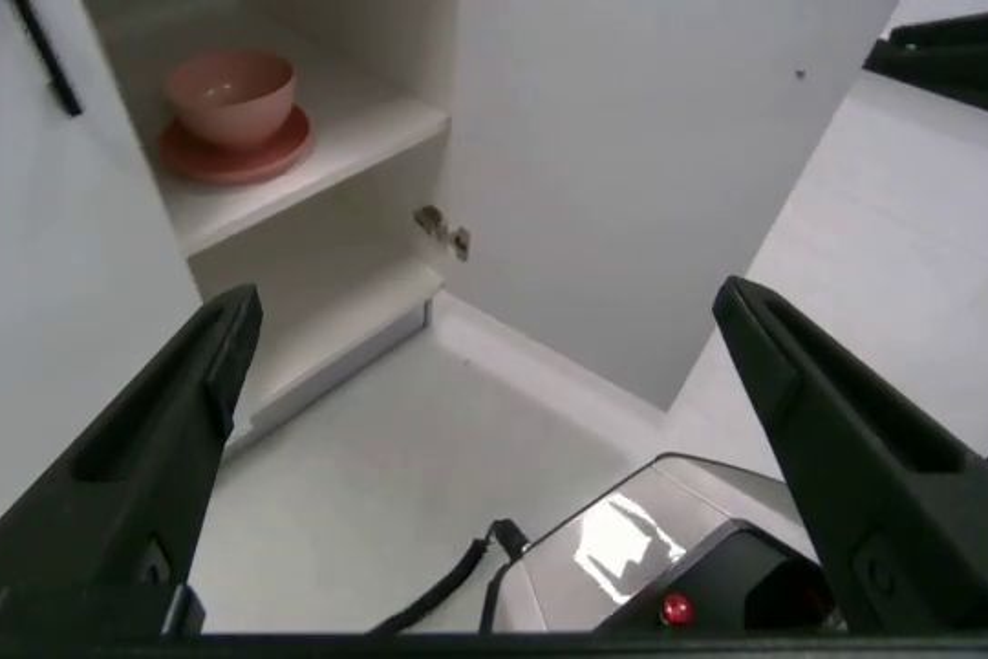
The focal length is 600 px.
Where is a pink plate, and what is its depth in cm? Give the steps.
Position in the image: (214, 165)
Endpoints: (163, 158), (310, 140)
Size in the image = √((310 - 163)² + (158 - 140)²) = 148 px
Real size ≈ 15.9 cm
Distance = focal length × real size / size in the image = 600 × 15.9 / 148 = 64.5 cm
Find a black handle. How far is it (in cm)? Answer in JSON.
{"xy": [59, 83], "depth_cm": 40.5}
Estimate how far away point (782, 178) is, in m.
0.551
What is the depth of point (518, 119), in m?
0.692
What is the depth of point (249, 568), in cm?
78.6
